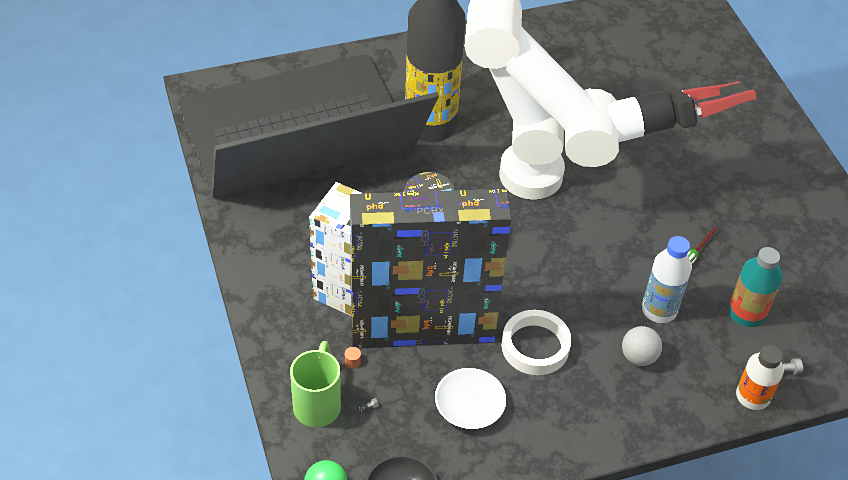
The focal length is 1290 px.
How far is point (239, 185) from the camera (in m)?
2.01
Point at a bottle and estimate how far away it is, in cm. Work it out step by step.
Pixel: (667, 281)
Endpoints: (650, 274), (686, 284)
Size in pixels = sqrt((686 - 650)**2 + (284 - 274)**2) = 37 px
Actual size ~ 5.2 cm
Distance = focal length * actual size / size in pixels = 1290 * 5.2 / 37 = 181.3 cm
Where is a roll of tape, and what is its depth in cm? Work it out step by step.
Pixel: (528, 362)
Endpoints: (502, 342), (570, 342)
Size in pixels = 570 - 502 = 68 px
Actual size ~ 9.8 cm
Distance = focal length * actual size / size in pixels = 1290 * 9.8 / 68 = 185.9 cm
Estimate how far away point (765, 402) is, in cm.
180.9
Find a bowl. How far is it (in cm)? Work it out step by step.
Pixel: (470, 398)
Endpoints: (435, 398), (505, 398)
Size in pixels = 505 - 435 = 70 px
Actual size ~ 9.8 cm
Distance = focal length * actual size / size in pixels = 1290 * 9.8 / 70 = 180.6 cm
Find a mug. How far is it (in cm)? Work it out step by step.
Pixel: (316, 377)
Endpoints: (314, 350), (317, 426)
Size in pixels = sqrt((317 - 314)**2 + (426 - 350)**2) = 76 px
Actual size ~ 10.5 cm
Distance = focal length * actual size / size in pixels = 1290 * 10.5 / 76 = 178.2 cm
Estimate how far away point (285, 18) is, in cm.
328.0
